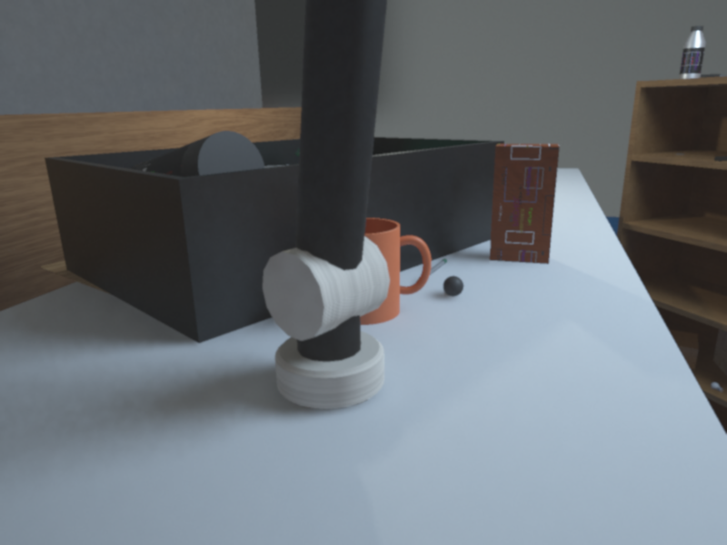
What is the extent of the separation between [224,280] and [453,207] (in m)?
0.418

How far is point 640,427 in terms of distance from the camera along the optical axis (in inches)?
15.64

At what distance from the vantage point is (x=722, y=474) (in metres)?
0.346

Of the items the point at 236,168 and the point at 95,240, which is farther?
the point at 95,240

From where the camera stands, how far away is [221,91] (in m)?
5.140

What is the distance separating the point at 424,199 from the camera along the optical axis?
0.781 meters

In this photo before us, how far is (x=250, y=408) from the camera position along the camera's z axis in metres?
0.433

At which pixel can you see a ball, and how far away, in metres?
[453,286], 0.659 metres

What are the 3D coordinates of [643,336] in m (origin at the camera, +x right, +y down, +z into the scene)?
(0.291, 0.067, 0.549)

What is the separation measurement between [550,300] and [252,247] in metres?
0.366

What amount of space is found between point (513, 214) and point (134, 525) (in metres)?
0.644

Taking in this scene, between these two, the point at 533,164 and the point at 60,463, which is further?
the point at 533,164

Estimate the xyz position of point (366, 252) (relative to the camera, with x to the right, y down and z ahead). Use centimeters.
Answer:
(0.3, -1.7, 43.5)

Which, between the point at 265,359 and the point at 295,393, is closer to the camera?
the point at 295,393

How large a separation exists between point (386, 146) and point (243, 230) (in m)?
0.586

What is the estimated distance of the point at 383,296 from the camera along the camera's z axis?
0.449 m

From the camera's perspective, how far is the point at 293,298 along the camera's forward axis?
1.355 feet

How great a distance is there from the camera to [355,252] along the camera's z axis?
412 millimetres
